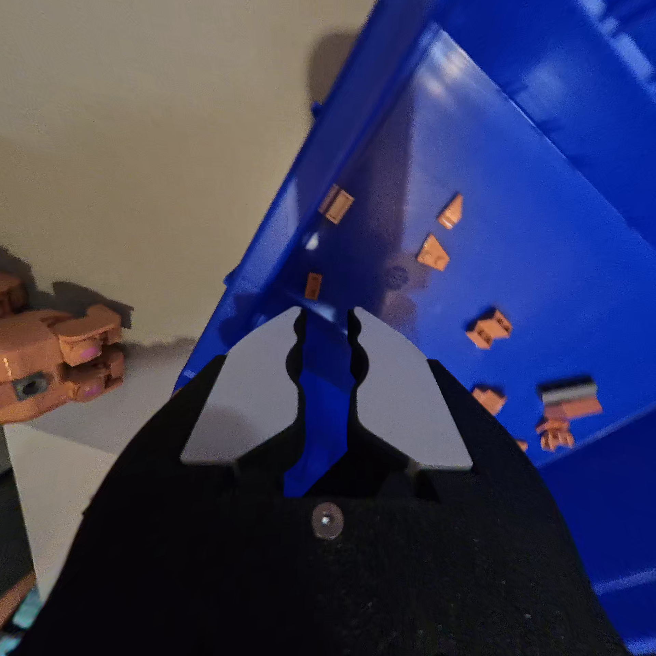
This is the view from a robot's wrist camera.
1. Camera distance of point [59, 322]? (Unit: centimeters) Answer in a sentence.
That's 16 cm.
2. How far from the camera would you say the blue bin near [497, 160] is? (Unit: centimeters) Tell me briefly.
About 13 cm from the camera.
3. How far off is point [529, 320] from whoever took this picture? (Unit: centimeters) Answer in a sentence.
It's roughly 17 cm from the lens.
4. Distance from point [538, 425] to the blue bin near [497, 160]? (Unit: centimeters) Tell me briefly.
roughly 19 cm
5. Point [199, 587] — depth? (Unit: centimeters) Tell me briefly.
Approximately 4 cm.
